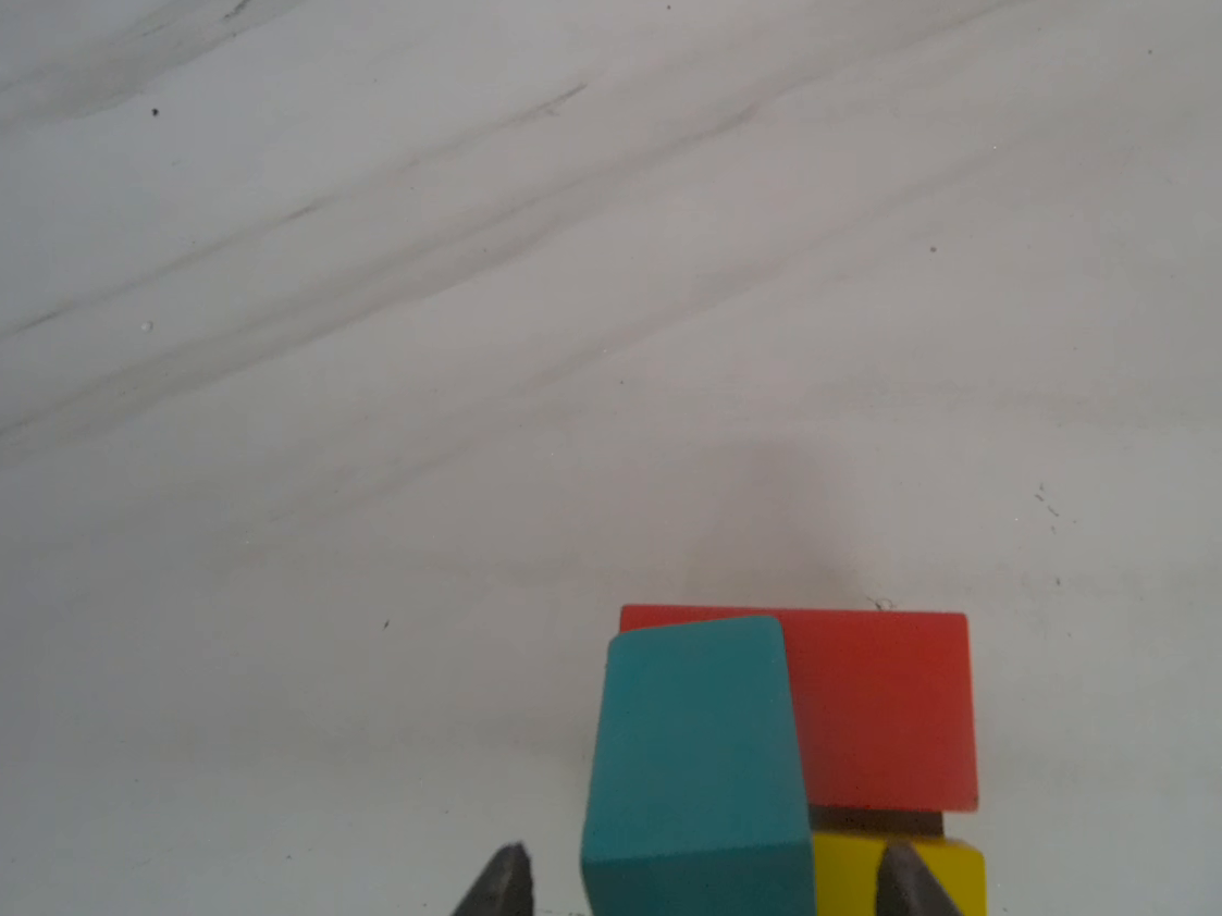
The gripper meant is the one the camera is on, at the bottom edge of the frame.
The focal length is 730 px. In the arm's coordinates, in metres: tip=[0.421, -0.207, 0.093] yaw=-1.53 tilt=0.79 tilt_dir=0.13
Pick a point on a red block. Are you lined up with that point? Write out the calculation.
Red block: pixel (887, 709)
Where the gripper would land, going straight down: (702, 893)
Gap right in the image ≈ 0.029 m
Gap up in the image ≈ 0.022 m
Image right, in the arm's axes = (cos(yaw), sin(yaw)) = (cos(-1.53), sin(-1.53)) = (0.041, -0.999)
Image up, in the arm's axes = (-sin(yaw), cos(yaw)) = (0.999, 0.041)
Move = gap right × image right + gap up × image up = 0.029 × (0.041, -0.999) + 0.022 × (0.999, 0.041) = (0.023, -0.028) m
New position = tip + move = (0.421, -0.207) + (0.023, -0.028) = (0.444, -0.235) m
Length of the move = √(0.023² + (-0.028)²) = 0.036 m
Lined up (within 0.02 m)? 0.036 ≥ 0.02, so no
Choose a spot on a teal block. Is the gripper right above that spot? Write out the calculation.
Teal block: pixel (694, 744)
Where the gripper would land, going straight down: (702, 893)
Gap right in the image ≈ -0.002 m
Gap up in the image ≈ 0.017 m
Image right, in the arm's axes = (cos(yaw), sin(yaw)) = (cos(-1.53), sin(-1.53)) = (0.041, -0.999)
Image up, in the arm's axes = (-sin(yaw), cos(yaw)) = (0.999, 0.041)
Move = gap right × image right + gap up × image up = -0.002 × (0.041, -0.999) + 0.017 × (0.999, 0.041) = (0.017, 0.003) m
New position = tip + move = (0.421, -0.207) + (0.017, 0.003) = (0.438, -0.204) m
Length of the move = √(0.017² + 0.003²) = 0.017 m
Lined up (within 0.02 m)? 0.017 < 0.02, so yes
